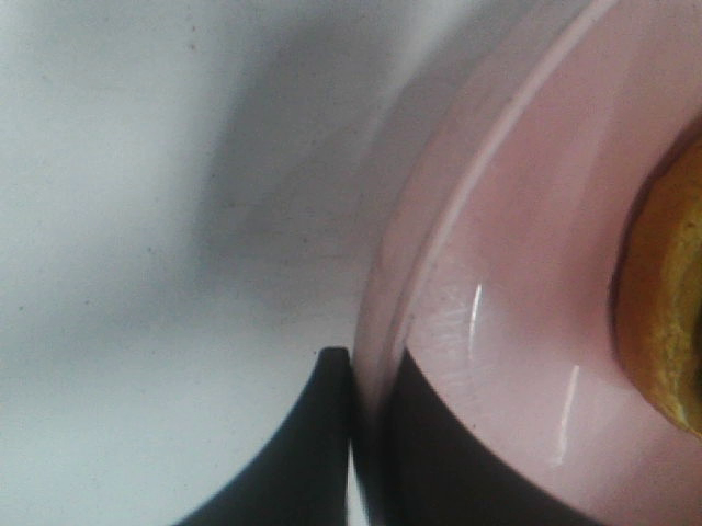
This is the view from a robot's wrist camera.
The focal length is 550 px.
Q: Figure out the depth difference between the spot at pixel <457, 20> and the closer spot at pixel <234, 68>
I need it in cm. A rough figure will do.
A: 2 centimetres.
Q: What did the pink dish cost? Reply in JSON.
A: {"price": null, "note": "The price can't be told from the photo."}
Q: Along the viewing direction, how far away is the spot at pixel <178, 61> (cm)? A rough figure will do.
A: 12 centimetres.
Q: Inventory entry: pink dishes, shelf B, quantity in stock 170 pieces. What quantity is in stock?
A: 170 pieces
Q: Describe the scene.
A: A close-up shows the curved rim of a glossy pink dish on a pale, lightly speckled surface. A rounded golden-brown item sits in the dish, cut off by the right edge of the photo. Dark gripper tips reach in from the bottom and meet at the rim.
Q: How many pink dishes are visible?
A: One pink dish.
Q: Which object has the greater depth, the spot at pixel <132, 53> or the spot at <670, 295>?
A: The spot at <670, 295>.
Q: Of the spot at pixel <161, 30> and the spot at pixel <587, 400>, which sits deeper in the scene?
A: The spot at pixel <587, 400>.
